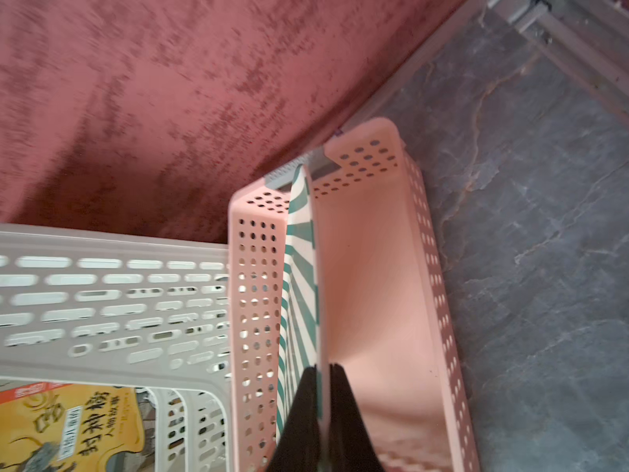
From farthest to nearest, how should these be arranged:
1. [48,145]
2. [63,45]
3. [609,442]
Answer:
[48,145] > [63,45] > [609,442]

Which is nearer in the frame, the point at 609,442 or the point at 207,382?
the point at 609,442

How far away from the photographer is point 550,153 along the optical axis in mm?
201

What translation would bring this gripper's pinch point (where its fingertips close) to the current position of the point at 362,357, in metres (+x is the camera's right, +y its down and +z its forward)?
(0.048, 0.069, 0.183)

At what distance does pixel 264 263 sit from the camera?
1.085 ft

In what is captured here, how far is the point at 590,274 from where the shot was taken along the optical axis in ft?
0.596

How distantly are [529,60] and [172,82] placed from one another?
0.308 meters

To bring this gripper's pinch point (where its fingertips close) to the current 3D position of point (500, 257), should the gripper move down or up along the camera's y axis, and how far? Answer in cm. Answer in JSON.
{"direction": "up", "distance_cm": 3.2}

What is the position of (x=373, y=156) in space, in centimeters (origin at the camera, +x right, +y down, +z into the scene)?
(5.4, -6.8, 24.0)

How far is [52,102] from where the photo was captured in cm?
21.7

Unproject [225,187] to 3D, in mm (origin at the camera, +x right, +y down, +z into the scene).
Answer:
(-124, -63, 372)

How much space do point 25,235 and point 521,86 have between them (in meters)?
0.400

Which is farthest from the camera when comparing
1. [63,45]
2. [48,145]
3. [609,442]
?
[48,145]

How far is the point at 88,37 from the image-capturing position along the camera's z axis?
192 mm

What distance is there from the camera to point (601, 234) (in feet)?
0.590

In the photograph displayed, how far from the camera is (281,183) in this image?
27.7 cm

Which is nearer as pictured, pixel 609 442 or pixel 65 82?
pixel 609 442

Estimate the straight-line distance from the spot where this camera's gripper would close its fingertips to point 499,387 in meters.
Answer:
0.193

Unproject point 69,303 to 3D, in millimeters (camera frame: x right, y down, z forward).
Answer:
(-182, 47, 202)

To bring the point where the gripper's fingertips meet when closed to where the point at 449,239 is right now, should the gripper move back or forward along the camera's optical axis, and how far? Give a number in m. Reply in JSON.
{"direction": "forward", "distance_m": 0.145}

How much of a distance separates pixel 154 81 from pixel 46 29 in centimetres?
6.6

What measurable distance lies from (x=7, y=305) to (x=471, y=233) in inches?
13.68

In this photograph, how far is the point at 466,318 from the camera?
22.7cm

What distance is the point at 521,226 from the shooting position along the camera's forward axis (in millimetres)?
208

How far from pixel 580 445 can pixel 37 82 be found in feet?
1.508

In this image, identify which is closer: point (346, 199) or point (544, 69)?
point (544, 69)

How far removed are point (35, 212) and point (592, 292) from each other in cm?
51.3
